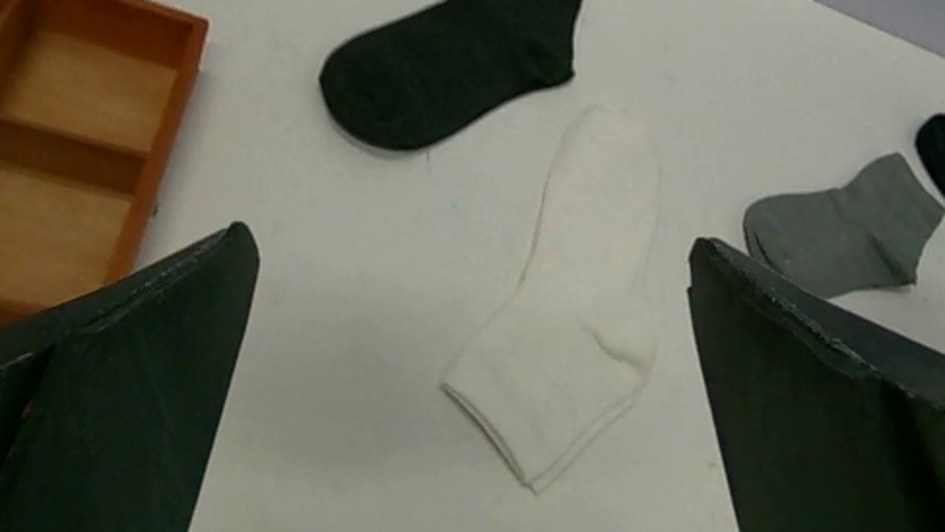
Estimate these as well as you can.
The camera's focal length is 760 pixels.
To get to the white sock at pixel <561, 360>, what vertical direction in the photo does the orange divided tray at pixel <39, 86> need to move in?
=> down
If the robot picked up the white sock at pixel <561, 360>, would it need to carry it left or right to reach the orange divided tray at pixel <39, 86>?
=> left
